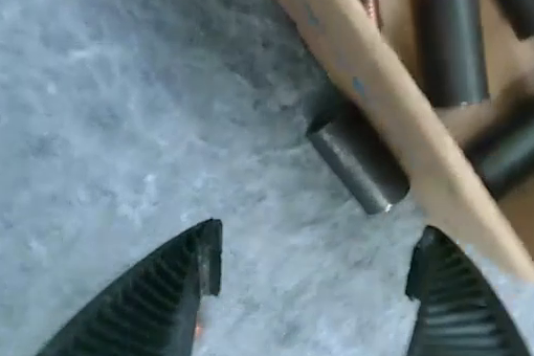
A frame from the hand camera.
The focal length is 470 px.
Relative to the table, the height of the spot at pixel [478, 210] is 0.050 m.
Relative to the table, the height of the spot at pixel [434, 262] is 0.050 m.
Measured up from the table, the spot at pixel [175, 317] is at 0.068 m.
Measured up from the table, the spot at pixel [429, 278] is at 0.055 m.
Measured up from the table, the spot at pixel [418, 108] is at 0.052 m.
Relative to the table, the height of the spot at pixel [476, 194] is 0.052 m.
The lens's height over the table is 0.155 m.
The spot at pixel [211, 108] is 0.000 m above the table.
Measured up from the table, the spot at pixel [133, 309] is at 0.068 m.
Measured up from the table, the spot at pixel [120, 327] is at 0.073 m.
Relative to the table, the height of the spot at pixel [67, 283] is 0.000 m.
